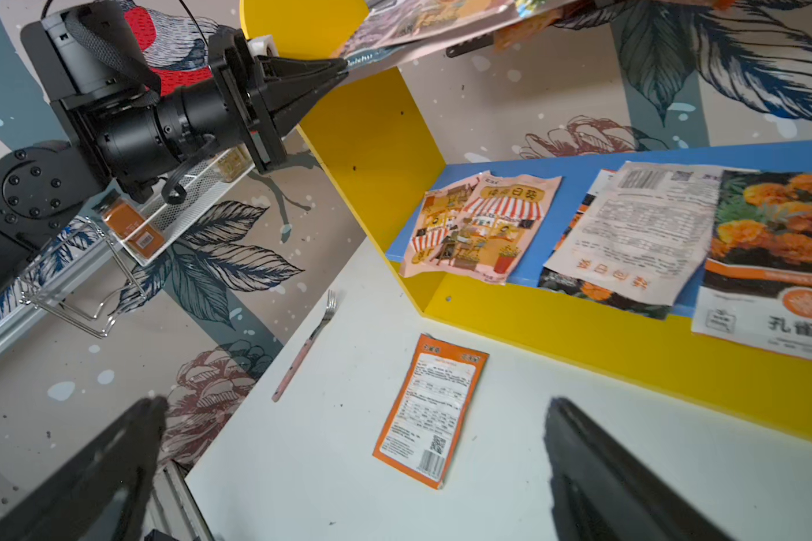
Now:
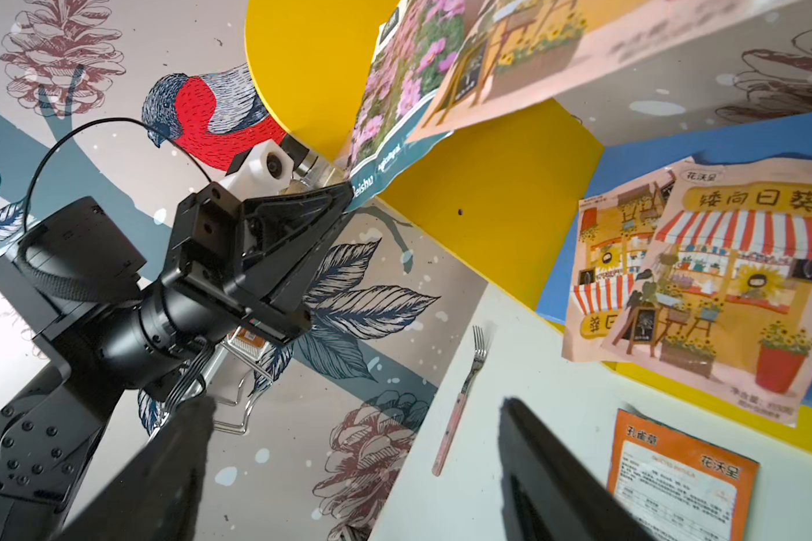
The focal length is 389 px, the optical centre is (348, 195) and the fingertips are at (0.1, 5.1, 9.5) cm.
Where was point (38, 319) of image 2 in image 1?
[55, 90]
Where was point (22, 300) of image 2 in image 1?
[43, 67]
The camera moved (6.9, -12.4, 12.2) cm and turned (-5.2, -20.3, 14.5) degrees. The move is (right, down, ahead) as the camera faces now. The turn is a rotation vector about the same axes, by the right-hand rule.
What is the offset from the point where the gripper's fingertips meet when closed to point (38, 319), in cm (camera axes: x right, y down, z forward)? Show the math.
Match in image 1: (55, 90)
Lens distortion: small, but non-square pixels can throw off triangulation
Depth ≈ 24.8 cm
Right of the camera ≈ -19.8 cm
Down from the camera ≈ 7.4 cm
Offset = (right, down, depth) - fingertips = (-19.8, 7.4, 24.8) - (0.1, 5.1, 9.5) = (-19.9, 2.3, 15.3) cm
Between the fingers? no
